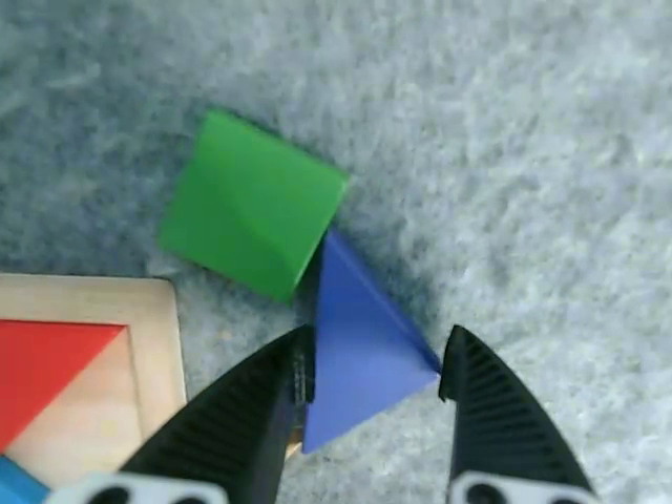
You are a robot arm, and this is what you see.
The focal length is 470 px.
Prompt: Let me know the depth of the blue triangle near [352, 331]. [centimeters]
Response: 11.5 cm, roughly.

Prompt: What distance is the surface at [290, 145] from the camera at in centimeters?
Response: 11.5 cm.

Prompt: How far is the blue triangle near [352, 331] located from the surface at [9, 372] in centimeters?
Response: It comes to 9.5 cm.

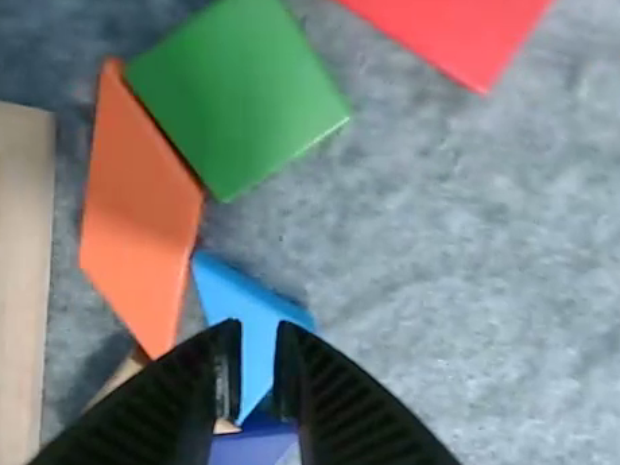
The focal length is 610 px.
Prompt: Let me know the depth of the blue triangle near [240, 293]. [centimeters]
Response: 14.0 cm, roughly.

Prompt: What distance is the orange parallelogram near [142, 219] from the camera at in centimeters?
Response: 13.4 cm.

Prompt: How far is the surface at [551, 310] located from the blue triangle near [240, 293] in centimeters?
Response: It comes to 7.7 cm.

